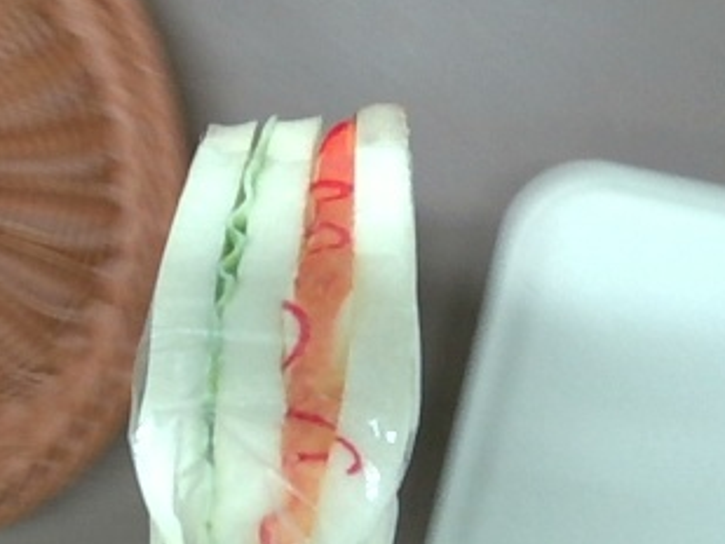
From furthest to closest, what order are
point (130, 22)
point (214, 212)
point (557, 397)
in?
point (557, 397)
point (130, 22)
point (214, 212)

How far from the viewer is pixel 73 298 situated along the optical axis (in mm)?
365

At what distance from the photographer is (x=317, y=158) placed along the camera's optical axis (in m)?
0.181

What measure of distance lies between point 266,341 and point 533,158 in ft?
0.774

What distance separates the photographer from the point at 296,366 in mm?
147

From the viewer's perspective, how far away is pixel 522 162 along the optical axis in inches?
14.33

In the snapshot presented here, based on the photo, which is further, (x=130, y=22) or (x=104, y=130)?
(x=104, y=130)

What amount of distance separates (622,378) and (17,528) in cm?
27.3

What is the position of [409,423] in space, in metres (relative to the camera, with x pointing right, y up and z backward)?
(0.007, -0.024, -0.145)

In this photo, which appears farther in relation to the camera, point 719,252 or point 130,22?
point 719,252

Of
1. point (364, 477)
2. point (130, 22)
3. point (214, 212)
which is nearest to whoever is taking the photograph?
point (364, 477)

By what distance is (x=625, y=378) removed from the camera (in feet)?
1.221

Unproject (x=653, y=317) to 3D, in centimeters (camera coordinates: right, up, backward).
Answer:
(11.6, -1.9, -36.8)

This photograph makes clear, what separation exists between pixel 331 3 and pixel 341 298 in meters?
0.231

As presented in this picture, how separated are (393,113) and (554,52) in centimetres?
18.2

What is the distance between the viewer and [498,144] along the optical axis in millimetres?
364

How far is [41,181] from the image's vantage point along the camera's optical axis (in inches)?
14.22

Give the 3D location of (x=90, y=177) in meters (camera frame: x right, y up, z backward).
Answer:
(-0.108, 0.037, -0.359)

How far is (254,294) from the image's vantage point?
0.156m

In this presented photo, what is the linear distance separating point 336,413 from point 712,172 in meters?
0.265

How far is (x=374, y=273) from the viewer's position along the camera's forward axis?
6.29 inches

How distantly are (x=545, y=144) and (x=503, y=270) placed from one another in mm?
52
